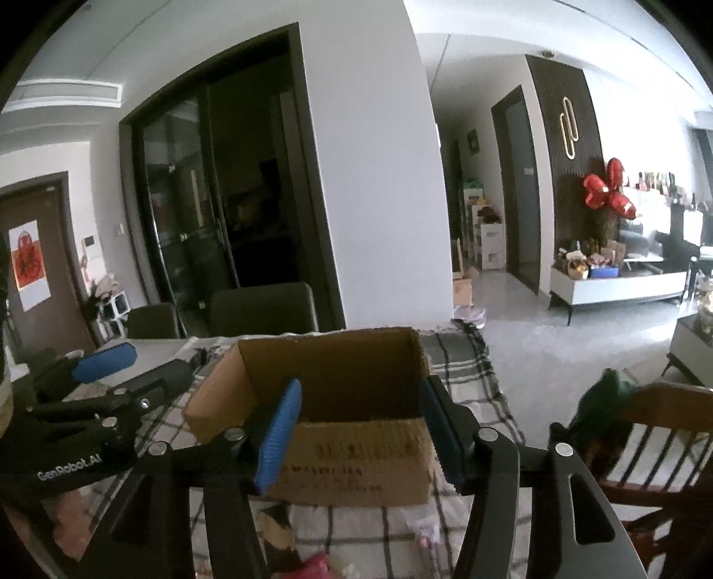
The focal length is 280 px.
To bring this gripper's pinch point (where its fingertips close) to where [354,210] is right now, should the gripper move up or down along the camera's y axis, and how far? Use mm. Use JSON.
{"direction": "up", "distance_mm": 499}

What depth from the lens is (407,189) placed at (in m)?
1.207

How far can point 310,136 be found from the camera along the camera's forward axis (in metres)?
1.139

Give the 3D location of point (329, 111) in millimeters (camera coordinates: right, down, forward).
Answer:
(-149, -948, 1081)

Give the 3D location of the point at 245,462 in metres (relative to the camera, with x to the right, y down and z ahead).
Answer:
(-0.033, 0.045, 0.065)

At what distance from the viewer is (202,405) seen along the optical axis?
0.237m

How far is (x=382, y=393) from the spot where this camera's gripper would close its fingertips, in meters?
0.225

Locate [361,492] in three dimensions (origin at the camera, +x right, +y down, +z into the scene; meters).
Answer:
(0.001, 0.179, 0.221)

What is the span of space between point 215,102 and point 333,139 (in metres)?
0.945

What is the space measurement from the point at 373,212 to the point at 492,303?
63.09 inches

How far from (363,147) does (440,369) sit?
1111 millimetres

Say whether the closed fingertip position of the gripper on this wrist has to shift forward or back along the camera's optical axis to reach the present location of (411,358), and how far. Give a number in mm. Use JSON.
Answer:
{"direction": "forward", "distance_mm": 185}

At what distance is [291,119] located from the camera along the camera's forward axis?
1251mm

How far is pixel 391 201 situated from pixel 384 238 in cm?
18.5

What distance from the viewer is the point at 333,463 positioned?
0.200 metres

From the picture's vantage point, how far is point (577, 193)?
1620 millimetres

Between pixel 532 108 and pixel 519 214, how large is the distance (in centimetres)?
132.0

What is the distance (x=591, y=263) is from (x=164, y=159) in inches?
125.71

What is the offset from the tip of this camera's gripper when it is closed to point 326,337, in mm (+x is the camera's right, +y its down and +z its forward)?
(-40, -1, 187)

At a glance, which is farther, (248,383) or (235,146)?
(235,146)

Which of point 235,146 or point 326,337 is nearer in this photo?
point 326,337

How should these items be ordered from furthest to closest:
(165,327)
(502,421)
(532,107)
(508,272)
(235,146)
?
(508,272)
(532,107)
(235,146)
(165,327)
(502,421)

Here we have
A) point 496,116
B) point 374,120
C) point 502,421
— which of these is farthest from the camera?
point 496,116

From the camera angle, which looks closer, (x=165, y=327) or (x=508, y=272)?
(x=165, y=327)

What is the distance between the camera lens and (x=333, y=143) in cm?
114.8

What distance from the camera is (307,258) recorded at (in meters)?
1.580

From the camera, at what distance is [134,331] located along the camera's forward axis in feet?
2.720
